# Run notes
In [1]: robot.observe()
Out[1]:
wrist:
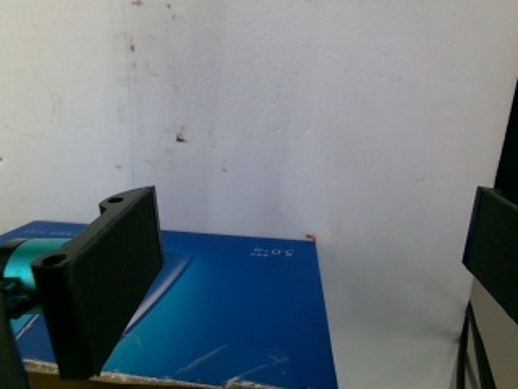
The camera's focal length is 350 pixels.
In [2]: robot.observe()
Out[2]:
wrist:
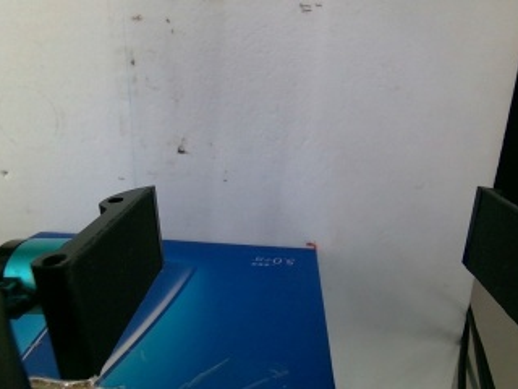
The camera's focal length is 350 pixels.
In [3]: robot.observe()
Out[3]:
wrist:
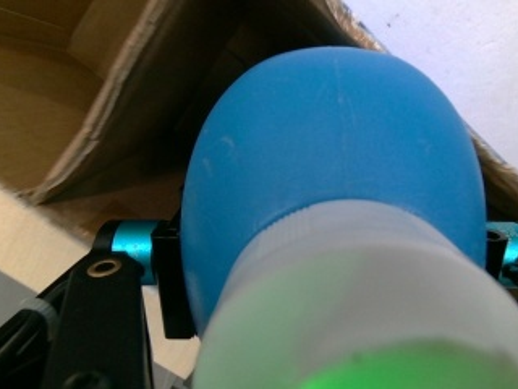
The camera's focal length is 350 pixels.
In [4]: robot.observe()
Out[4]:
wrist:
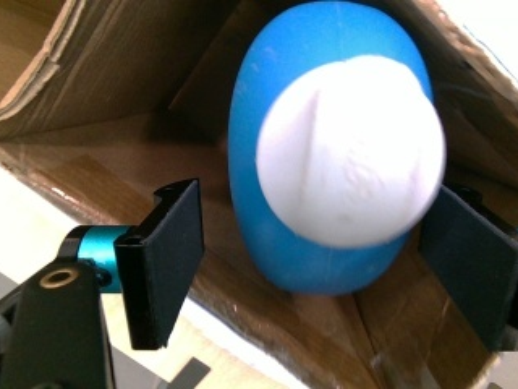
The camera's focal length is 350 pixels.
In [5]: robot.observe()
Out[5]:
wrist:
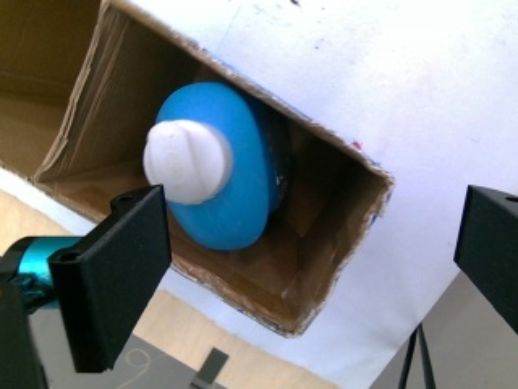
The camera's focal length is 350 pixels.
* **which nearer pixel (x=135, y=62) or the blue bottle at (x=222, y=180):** blue bottle at (x=222, y=180)
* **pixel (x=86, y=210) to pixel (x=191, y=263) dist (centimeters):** 6
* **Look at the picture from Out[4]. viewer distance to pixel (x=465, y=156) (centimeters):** 14
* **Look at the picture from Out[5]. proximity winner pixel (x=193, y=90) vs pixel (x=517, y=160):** pixel (x=193, y=90)
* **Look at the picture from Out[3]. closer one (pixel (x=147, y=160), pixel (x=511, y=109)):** pixel (x=147, y=160)
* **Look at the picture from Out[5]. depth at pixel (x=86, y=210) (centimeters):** 18
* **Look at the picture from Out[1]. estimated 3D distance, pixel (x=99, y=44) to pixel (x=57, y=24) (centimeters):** 3
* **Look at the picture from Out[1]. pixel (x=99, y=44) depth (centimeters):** 28
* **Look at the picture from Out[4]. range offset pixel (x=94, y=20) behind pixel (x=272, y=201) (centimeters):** 3
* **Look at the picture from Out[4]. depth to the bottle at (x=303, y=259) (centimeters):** 9
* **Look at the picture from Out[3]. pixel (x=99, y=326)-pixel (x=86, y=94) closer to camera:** pixel (x=99, y=326)
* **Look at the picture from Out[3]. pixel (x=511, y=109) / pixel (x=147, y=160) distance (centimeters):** 26
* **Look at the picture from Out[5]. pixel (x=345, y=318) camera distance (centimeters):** 35
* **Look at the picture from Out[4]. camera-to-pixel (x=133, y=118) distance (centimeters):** 18
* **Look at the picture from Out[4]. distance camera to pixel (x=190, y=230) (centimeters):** 9
